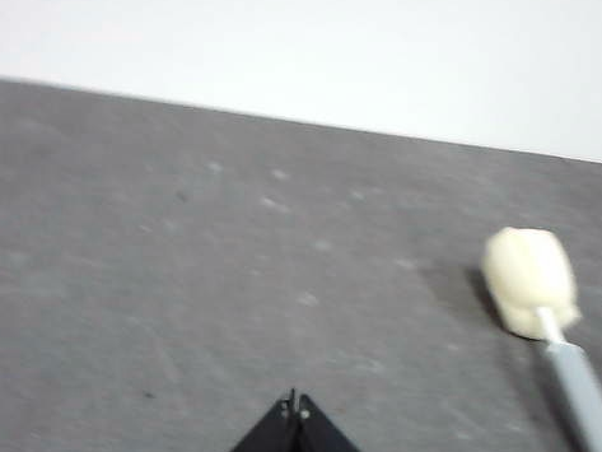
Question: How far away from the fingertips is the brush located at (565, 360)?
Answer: 10.8 inches.

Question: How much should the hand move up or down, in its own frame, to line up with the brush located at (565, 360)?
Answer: Down 3.4 inches.

